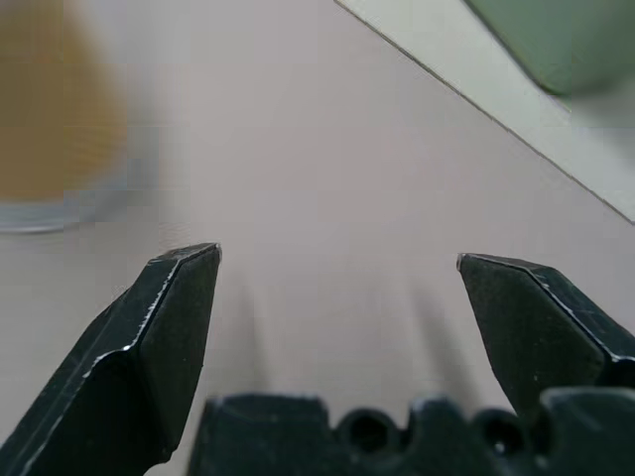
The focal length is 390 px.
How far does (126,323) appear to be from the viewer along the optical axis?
2.40 inches

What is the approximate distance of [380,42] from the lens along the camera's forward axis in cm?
25.2

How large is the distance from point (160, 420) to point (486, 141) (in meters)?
0.22

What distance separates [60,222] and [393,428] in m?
0.15

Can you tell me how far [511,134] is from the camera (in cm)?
23.4

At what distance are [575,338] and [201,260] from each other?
0.07m

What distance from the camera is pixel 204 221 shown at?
166 mm

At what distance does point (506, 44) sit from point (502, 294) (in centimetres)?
23.0

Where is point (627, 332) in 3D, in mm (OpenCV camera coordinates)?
(50, 15, 62)

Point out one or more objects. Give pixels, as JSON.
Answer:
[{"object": "blurred cup", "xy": [61, 118]}]

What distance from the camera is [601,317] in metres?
0.06

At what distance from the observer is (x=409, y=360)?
153 mm

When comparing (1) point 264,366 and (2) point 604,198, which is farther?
(2) point 604,198

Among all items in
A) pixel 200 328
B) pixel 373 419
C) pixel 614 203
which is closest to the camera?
pixel 373 419

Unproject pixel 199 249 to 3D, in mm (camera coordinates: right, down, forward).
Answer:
(-26, 3, 92)

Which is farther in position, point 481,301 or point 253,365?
point 253,365

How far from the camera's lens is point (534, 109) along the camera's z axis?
0.24m

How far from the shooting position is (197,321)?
83 millimetres
